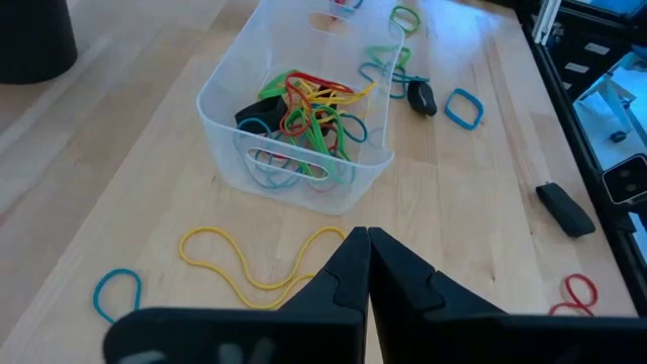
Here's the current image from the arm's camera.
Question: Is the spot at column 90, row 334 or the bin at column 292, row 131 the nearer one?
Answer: the spot at column 90, row 334

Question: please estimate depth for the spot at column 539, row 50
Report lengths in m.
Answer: 0.542 meters

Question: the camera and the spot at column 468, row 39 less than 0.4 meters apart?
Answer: no

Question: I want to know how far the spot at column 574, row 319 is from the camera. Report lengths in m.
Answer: 0.034 meters

